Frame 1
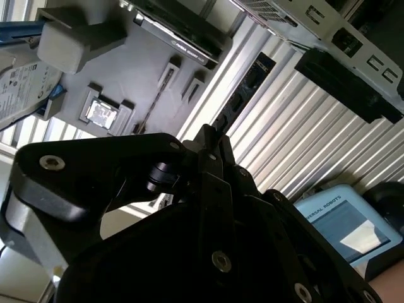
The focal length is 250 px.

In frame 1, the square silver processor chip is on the left.
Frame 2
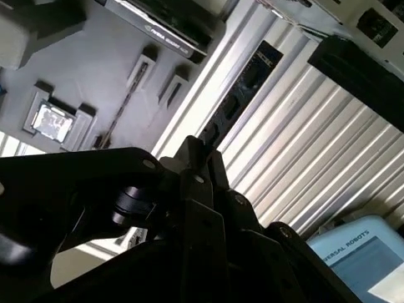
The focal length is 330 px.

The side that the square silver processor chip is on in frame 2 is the left.
